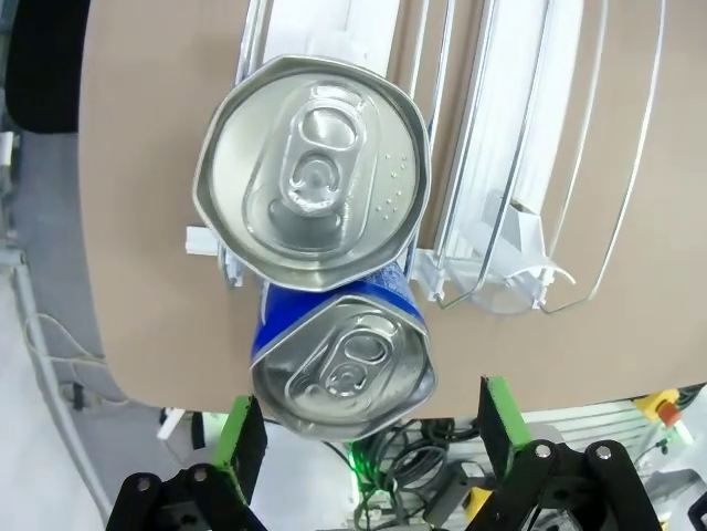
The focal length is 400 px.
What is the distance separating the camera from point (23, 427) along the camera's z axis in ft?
3.651

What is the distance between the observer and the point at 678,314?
0.319 meters

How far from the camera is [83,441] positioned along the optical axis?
1.470 m

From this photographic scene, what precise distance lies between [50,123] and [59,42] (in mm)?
162

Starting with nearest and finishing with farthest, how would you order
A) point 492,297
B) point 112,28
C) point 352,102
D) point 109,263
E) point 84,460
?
1. point 352,102
2. point 112,28
3. point 109,263
4. point 492,297
5. point 84,460

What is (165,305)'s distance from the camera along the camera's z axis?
0.807 ft

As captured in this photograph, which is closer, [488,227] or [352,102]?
[352,102]

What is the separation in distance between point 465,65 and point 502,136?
47 mm

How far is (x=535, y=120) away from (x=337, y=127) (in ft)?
0.616

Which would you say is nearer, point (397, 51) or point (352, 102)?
point (352, 102)

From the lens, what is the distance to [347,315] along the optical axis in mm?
100

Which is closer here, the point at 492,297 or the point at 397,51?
the point at 397,51

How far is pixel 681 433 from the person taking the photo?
57.0 cm

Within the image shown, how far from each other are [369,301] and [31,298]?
1600 mm

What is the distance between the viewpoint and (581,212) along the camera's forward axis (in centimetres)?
25.3

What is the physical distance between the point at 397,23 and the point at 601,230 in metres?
0.206

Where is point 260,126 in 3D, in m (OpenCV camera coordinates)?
(-0.019, -0.029, 0.076)

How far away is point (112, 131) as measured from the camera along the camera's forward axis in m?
0.193

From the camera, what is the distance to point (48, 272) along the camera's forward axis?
112.7 centimetres

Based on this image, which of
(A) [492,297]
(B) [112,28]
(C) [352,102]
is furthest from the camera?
(A) [492,297]

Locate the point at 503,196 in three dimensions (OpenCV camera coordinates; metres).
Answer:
(0.088, -0.045, 0.224)

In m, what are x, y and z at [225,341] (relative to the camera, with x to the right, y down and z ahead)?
(-0.088, 0.047, 0.263)

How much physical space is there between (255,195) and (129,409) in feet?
5.592
